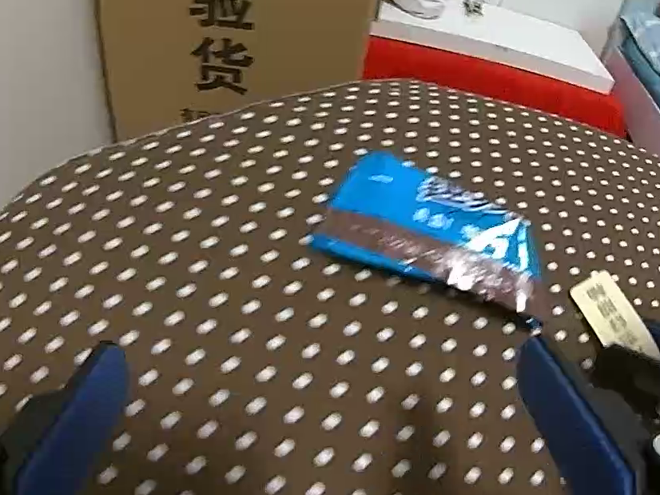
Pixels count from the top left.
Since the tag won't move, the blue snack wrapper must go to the right in the image to meet it.
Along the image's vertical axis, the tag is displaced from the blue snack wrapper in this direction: down.
